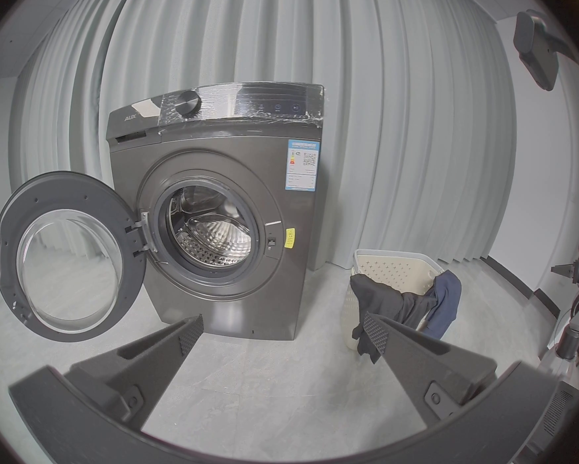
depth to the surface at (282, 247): 446 millimeters
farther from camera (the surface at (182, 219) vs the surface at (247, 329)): the surface at (182, 219)
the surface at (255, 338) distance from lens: 612 millimeters
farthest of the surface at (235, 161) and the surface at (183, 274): the surface at (183, 274)
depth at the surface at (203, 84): 655 millimeters
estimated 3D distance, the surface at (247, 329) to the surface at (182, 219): 539 millimeters
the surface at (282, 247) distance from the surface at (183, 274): 332 millimeters
